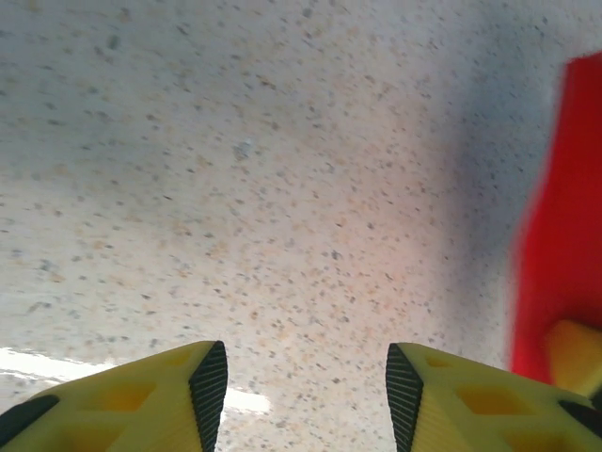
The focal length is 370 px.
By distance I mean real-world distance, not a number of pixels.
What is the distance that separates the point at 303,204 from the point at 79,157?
0.098 meters

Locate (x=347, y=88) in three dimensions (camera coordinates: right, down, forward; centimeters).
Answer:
(2.3, -6.9, 18.4)

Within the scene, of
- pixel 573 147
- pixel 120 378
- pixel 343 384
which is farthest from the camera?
pixel 343 384

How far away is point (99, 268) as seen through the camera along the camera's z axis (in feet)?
0.490

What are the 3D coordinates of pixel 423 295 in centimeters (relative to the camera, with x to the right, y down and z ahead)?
(7.7, 4.3, 22.8)

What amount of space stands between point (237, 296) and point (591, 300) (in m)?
0.162

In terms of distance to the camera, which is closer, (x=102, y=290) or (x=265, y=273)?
(x=102, y=290)

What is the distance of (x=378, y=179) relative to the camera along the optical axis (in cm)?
20.0

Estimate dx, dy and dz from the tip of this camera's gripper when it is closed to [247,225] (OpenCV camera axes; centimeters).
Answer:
(-2.6, -3.4, 8.0)

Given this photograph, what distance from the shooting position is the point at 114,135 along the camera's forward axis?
0.473 feet

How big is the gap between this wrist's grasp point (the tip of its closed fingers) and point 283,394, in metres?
0.118

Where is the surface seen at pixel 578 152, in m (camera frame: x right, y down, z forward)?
(0.119, -0.031, 0.155)

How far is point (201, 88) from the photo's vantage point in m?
0.155

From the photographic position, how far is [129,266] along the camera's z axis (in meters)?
0.154

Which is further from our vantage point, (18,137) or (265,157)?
(265,157)

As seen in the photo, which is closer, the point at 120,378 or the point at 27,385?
the point at 120,378

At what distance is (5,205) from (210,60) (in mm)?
96

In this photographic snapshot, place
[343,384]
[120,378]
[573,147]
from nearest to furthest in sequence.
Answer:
[120,378] → [573,147] → [343,384]

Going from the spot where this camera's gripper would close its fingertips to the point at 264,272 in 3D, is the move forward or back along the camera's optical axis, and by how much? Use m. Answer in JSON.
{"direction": "forward", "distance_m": 0.087}

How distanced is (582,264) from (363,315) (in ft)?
0.355

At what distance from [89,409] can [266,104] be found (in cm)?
13.9

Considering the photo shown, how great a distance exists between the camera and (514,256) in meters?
0.259

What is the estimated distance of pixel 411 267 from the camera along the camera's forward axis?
0.722 feet

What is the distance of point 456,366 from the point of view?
7.4 centimetres

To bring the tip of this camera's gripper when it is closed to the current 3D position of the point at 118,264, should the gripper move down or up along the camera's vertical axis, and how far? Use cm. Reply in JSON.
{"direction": "up", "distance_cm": 1.8}

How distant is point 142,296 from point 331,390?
4.68 inches

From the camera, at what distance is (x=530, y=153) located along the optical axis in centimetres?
24.9
